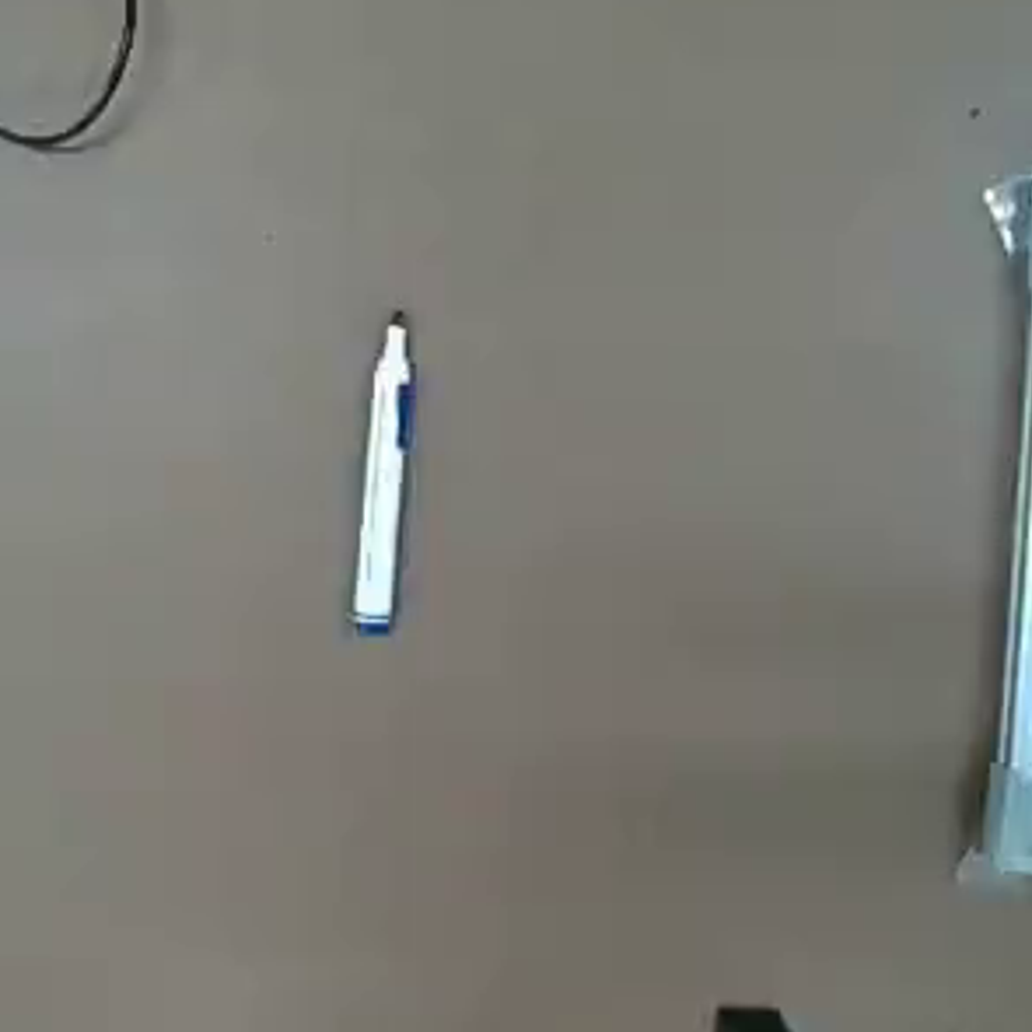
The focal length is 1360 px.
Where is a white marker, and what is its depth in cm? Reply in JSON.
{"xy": [393, 376], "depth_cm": 57.7}
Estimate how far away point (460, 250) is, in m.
0.575
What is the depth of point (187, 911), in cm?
61.1
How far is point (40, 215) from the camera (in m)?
0.580
